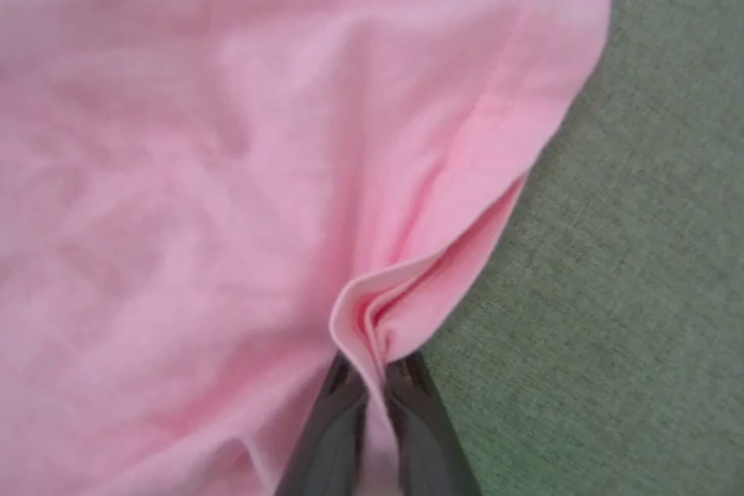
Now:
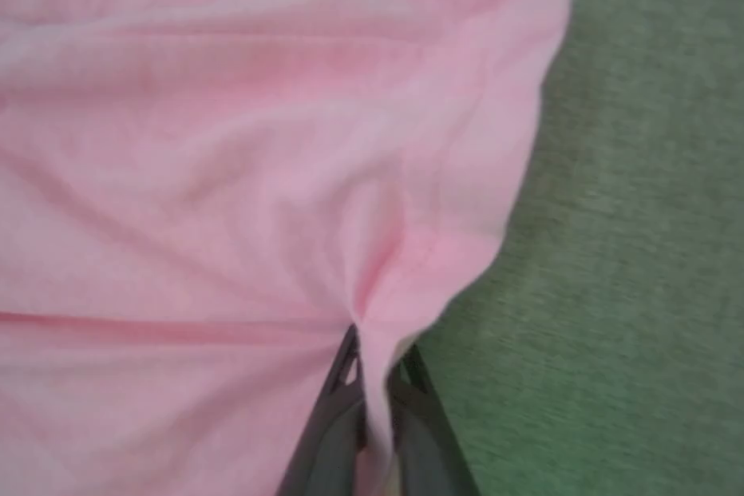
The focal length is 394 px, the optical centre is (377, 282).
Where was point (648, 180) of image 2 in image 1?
out of view
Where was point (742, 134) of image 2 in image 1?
out of view
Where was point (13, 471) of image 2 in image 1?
out of view
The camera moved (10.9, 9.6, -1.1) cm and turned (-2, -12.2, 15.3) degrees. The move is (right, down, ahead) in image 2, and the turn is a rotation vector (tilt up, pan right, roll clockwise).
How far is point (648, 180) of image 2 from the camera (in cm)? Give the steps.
Match in image 1: out of view, so can't triangulate
Depth ≈ 9.0 cm
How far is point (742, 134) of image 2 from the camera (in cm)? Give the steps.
Match in image 1: out of view, so can't triangulate
Depth ≈ 8.8 cm
